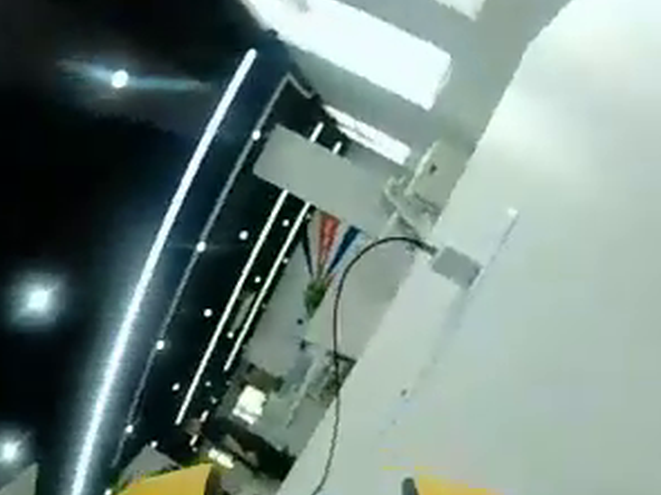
pixel x=608, y=399 distance from viewpoint (feet) ... 0.6
closer to viewer pixel x=516, y=178 vs pixel x=229, y=399 ... pixel x=516, y=178
pixel x=572, y=70 depth estimate (feet) ... 1.7
camera range to pixel x=218, y=83 (feet) ... 12.9
